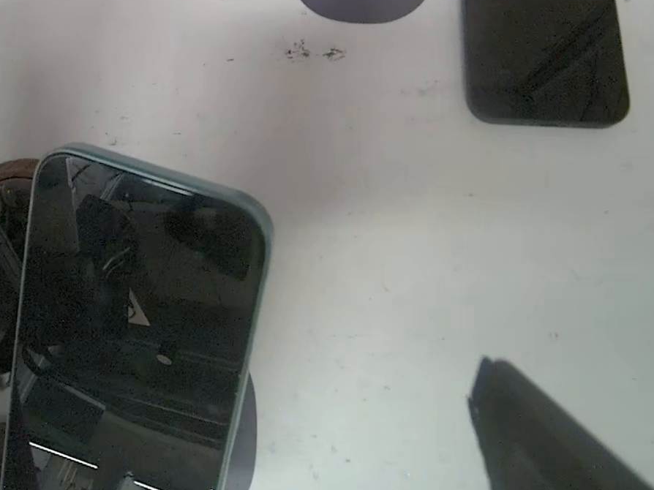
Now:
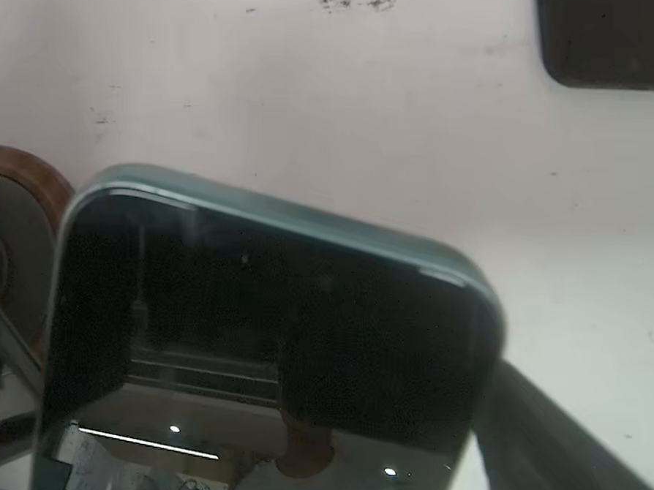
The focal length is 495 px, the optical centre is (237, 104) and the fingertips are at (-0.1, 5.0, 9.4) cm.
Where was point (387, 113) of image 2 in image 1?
[333, 142]
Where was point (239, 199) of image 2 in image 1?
[128, 162]
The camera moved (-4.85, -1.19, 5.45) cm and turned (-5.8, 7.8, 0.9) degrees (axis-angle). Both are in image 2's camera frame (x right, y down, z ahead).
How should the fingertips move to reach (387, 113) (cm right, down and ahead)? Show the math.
Same point in image 1: (333, 142)
Lens distortion: small
Corrected for the turn = (333, 142) rotated by (5.8, -7.8, -0.9) degrees = (264, 91)
Parallax in x = 264 - 387 = -123 px
Pixels from centre = 264 - 237 = 27 px
Depth = (focal length * move right - pixels from centre * move ahead) / parallax = (495 * (-4.85) - 27 * 5.45) / (-123) = (-2400.75 - 147.15) / (-123) = -2547.9 / (-123) = 20.7 cm
Right of the camera = (x - centre x) * depth / focal length = (387 - 237) * 20.7 / 495 = 6.3 cm
Down from the camera = (y - centre y) * depth / focal length = (113 - 104) * 20.7 / 495 = 0.4 cm
From the fingertips = (right, down, depth) - fingertips = (6.3, 0.4, 20.7) - (-0.1, 5.0, 9.4) = (6.4, -4.6, 11.3) cm
Would closing now pinch that exact spot? no
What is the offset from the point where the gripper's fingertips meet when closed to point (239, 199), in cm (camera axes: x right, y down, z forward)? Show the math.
Same point in image 1: (128, 162)
Lens distortion: small
Corrected for the turn = (128, 162) rotated by (5.8, -7.8, -0.9) degrees = (56, 115)
Parallax in x = 56 - 239 = -183 px
Pixels from centre = 56 - 237 = -181 px
Depth = (focal length * move right - pixels from centre * move ahead) / parallax = (495 * (-4.85) - (-181) * 5.45) / (-183) = (-2400.75 - (-986.45)) / (-183) = -1414.3 / (-183) = 7.7 cm
Right of the camera = (x - centre x) * depth / focal length = (239 - 237) * 7.7 / 495 = 0.0 cm
Down from the camera = (y - centre y) * depth / focal length = (199 - 104) * 7.7 / 495 = 1.5 cm
From the fingertips = (right, down, depth) - fingertips = (0.0, 1.5, 7.7) - (-0.1, 5.0, 9.4) = (0.1, -3.5, -1.7) cm
Would closing now pinch that exact spot? no
